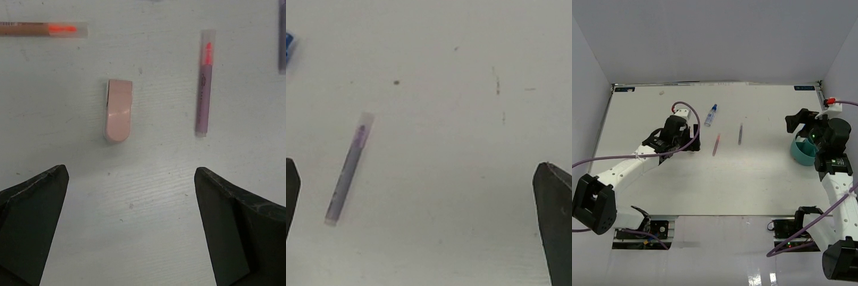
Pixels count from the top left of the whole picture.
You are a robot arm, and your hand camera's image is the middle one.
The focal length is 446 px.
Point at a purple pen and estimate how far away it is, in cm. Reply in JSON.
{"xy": [349, 167], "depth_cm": 44.5}
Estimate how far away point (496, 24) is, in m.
0.479
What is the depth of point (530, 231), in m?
0.371
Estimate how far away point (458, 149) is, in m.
0.424
